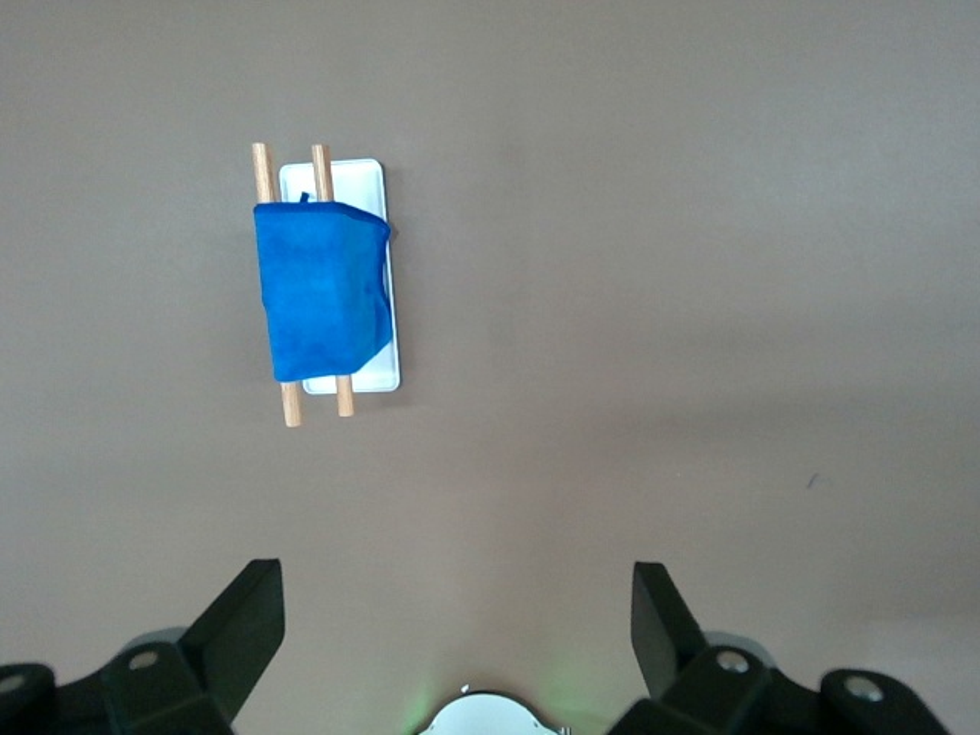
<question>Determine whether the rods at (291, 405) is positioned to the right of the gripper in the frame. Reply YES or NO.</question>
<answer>NO</answer>
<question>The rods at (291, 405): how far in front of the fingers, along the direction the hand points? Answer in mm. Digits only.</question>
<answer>366</answer>
